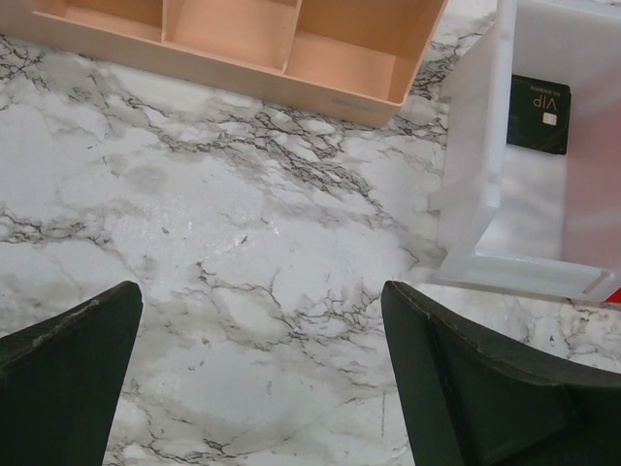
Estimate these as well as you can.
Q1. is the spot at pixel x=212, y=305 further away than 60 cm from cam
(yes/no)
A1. No

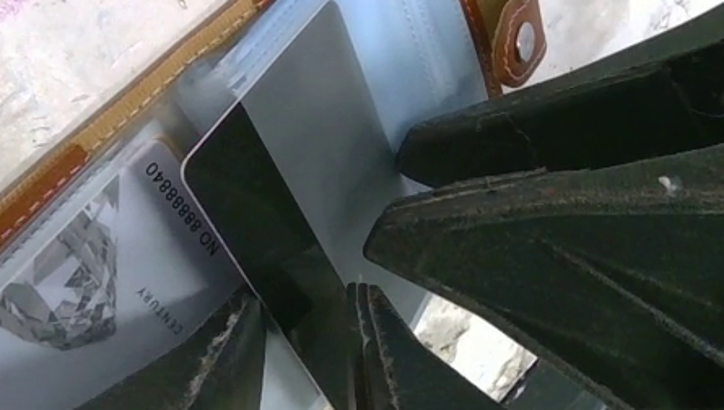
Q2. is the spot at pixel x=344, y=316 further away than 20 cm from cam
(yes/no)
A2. No

